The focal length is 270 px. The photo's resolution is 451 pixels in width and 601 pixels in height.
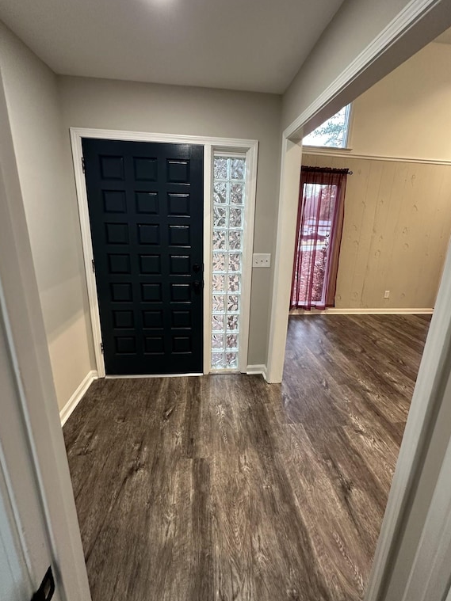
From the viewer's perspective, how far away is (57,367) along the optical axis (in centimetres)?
213

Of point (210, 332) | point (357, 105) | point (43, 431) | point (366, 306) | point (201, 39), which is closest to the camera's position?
point (43, 431)

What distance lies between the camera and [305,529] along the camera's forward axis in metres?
1.44

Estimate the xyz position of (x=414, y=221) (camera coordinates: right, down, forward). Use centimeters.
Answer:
(309, -130, 430)

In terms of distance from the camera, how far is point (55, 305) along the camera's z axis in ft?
6.81

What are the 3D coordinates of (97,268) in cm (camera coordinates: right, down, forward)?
(-113, -29, 245)

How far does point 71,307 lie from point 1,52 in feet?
5.39

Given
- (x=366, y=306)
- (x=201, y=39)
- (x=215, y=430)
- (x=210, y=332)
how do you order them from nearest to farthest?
(x=201, y=39)
(x=215, y=430)
(x=210, y=332)
(x=366, y=306)

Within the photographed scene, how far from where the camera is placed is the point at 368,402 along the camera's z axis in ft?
7.97

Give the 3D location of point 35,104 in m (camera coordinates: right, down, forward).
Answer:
(-1.26, -1.31, 1.81)

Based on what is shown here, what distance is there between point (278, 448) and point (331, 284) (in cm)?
314

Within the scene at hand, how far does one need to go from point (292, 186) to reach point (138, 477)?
231 centimetres

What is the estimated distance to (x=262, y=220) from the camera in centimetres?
242

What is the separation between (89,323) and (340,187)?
3.83 metres

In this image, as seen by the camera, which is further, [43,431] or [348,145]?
[348,145]

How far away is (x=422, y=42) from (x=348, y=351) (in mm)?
3007

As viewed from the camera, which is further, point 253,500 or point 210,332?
point 210,332

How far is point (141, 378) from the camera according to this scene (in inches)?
108

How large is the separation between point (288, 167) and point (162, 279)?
143 centimetres

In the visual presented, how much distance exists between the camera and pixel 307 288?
445cm

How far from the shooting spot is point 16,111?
163cm

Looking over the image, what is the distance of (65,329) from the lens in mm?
2233
